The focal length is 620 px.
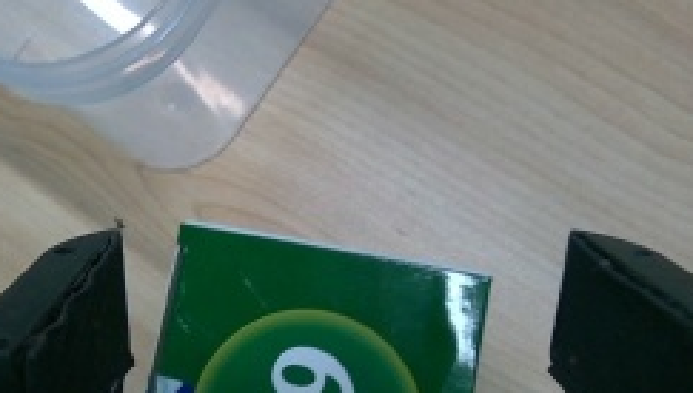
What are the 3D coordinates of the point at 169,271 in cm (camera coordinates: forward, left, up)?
(21.9, 6.5, -2.8)

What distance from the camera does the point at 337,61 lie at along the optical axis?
23.6cm

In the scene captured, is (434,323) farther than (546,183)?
No

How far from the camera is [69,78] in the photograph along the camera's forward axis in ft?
0.434

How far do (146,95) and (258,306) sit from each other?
124 millimetres

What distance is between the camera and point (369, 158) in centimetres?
22.9

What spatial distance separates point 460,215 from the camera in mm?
225

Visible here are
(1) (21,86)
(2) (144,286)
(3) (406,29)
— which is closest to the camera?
(1) (21,86)

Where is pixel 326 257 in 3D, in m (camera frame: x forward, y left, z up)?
(0.144, 0.005, -0.014)

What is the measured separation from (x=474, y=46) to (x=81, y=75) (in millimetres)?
151

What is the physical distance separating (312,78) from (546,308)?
0.118m

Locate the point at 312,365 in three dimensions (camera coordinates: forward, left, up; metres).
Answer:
(0.138, 0.008, -0.038)

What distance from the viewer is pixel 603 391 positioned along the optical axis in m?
0.090

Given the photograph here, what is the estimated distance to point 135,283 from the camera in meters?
0.218

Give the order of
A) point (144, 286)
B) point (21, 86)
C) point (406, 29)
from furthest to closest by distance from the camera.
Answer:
point (406, 29) → point (144, 286) → point (21, 86)

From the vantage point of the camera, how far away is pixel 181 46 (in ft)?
0.467

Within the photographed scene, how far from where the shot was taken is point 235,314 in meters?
0.141

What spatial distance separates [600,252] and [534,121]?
148 millimetres

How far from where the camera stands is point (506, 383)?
214mm

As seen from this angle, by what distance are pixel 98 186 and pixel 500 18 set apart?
16.3 cm

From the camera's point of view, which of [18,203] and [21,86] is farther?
[18,203]

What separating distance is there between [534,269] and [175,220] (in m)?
0.129
